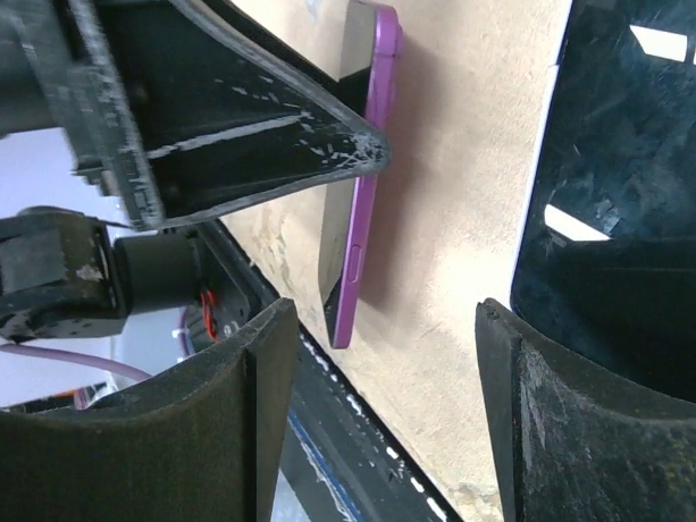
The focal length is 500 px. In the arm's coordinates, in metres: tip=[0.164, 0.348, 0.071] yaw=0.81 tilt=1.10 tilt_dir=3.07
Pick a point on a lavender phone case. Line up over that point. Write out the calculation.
Lavender phone case: at (387, 48)
Spot straight below the gripper: (511, 284)
Offset right in the picture ≈ -0.019 m
Offset up in the picture ≈ 0.083 m
Picture right, in the arm's axes = (cos(yaw), sin(yaw)) = (cos(0.81), sin(0.81)) = (0.689, 0.724)
Picture up, in the arm's axes = (-sin(yaw), cos(yaw)) = (-0.724, 0.689)
Move = offset right × picture right + offset up × picture up = -0.019 × (0.689, 0.724) + 0.083 × (-0.724, 0.689) = (-0.073, 0.043) m
Goal = tip + move = (0.164, 0.348) + (-0.073, 0.043) = (0.091, 0.391) m
Length of the move = √((-0.073)² + 0.043²) = 0.085 m
Lined up before the move (within 0.02 m)? 0.085 ≥ 0.02, so no
